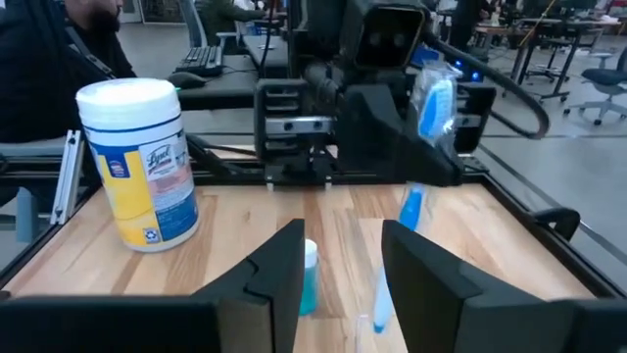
> What distance separates the surface at (501, 149) from the camera? In cm, please. Just the number.
304.5
> Distance of the surface at (578, 79) from the lens? In cm, please. Just the number.
467.9
> Of the surface at (54, 260) and the surface at (45, 150), which lies nearer to the camera?
surface at (54, 260)
> Distance of the surface at (208, 248) from the lens? In cm, please. Just the number.
44.6
